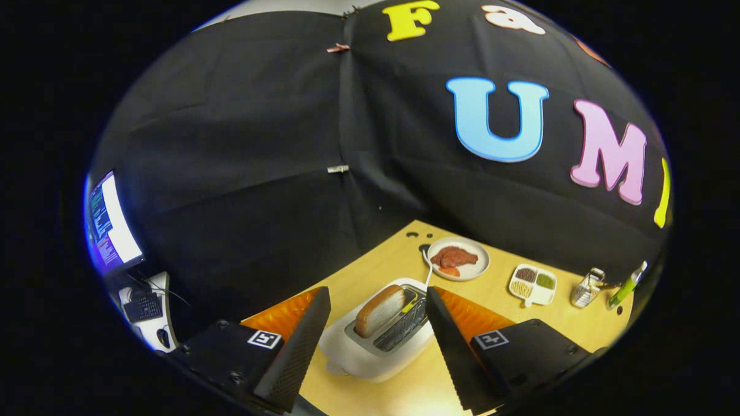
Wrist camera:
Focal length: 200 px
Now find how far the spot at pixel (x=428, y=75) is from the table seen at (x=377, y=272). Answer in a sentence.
Between the table seen at (x=377, y=272) and the spot at pixel (x=428, y=75), the distance is 78.2 cm.

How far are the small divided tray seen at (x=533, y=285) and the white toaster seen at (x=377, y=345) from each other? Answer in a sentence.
The distance from the small divided tray seen at (x=533, y=285) to the white toaster seen at (x=377, y=345) is 48.8 cm.

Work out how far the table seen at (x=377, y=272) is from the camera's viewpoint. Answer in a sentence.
The estimated depth of the table seen at (x=377, y=272) from the camera is 57.5 cm.

